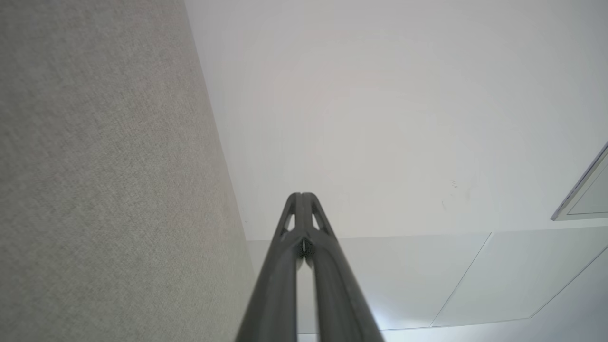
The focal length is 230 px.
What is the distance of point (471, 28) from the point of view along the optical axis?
34.6 cm

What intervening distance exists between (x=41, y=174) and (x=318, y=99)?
0.371 m

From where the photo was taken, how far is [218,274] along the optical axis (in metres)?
0.340

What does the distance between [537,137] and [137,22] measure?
0.677 meters

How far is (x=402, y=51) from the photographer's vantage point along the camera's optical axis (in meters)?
0.370

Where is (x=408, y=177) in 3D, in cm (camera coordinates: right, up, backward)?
(23.9, -3.3, -50.2)

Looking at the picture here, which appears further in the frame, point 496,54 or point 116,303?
point 496,54

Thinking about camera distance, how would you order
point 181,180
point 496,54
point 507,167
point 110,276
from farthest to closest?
point 507,167 > point 496,54 > point 181,180 > point 110,276

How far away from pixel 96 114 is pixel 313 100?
326 mm

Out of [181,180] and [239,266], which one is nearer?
[181,180]

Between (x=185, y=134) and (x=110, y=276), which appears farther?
(x=185, y=134)

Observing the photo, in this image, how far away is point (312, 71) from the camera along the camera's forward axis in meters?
0.402

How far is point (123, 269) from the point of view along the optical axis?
0.175 metres

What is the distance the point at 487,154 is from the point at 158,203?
58.3 centimetres

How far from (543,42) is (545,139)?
20.5 cm

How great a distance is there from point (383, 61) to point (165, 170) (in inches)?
14.14

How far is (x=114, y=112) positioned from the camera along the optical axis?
17.2 cm

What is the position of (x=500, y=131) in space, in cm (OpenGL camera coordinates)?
(39.7, 6.1, -43.7)

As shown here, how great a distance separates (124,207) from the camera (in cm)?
17.8

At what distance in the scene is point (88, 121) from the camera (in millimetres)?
150

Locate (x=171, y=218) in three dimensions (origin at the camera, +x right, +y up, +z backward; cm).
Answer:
(-13.2, -5.8, -23.5)

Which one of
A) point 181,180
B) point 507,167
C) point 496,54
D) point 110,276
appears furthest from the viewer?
point 507,167

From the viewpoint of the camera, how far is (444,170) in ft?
1.607
